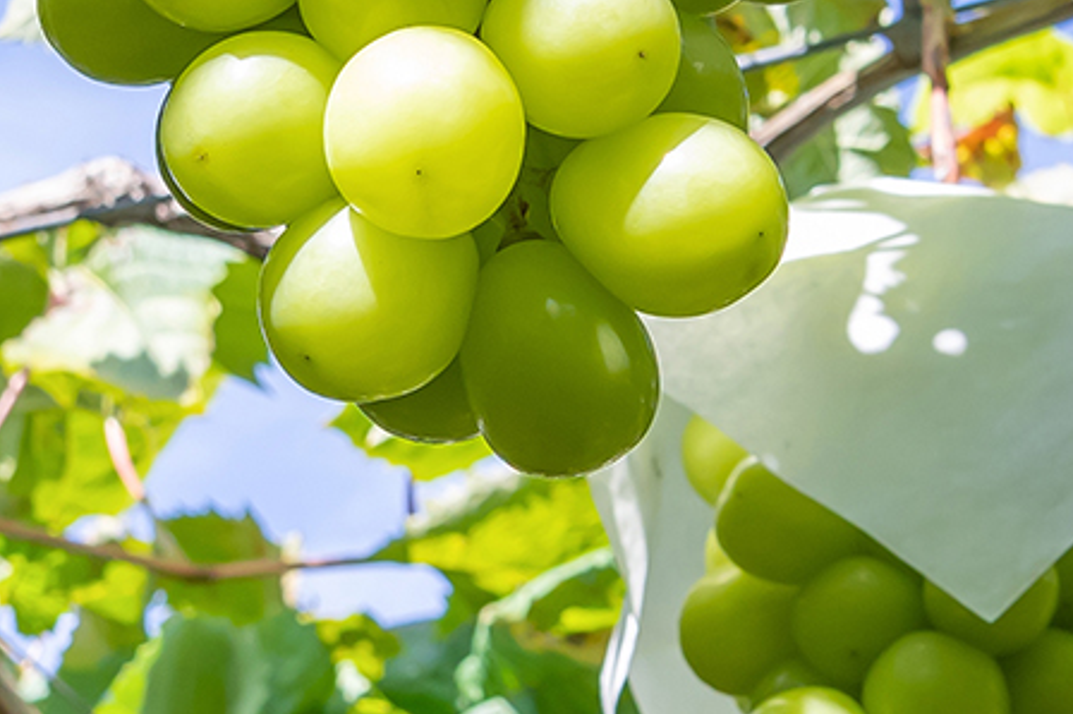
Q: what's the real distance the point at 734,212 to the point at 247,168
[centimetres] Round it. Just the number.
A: 6
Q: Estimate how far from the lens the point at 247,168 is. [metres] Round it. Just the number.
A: 0.37
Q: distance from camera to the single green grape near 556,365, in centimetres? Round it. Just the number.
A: 37
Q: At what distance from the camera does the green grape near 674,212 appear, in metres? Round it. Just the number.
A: 0.37
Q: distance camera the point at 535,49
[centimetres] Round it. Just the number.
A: 37
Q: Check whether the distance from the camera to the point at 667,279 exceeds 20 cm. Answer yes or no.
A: yes
